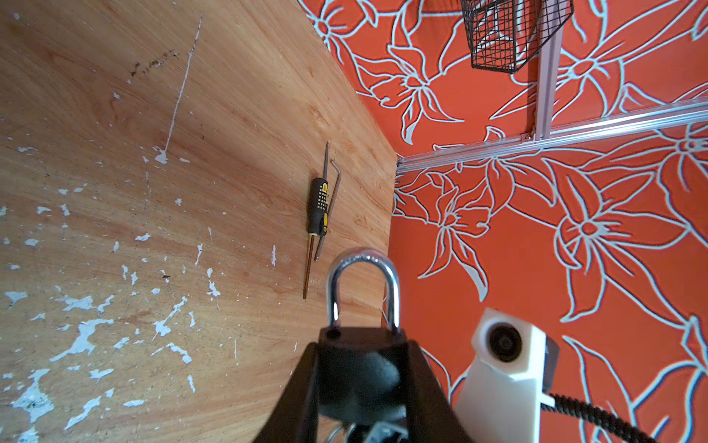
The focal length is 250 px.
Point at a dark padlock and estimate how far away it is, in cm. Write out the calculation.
Pixel: (362, 363)
Edge pixels: (319, 336), (405, 336)
Span in pixels = 405 - 319 = 86 px
Real span ~ 3.0 cm
Distance from the camera = focal length * real span / span in pixels = 250 * 3.0 / 86 = 8.7 cm
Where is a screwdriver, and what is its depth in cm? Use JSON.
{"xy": [318, 186], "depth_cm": 42.7}
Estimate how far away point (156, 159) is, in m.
0.251
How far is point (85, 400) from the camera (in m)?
0.199
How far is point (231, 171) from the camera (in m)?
0.318
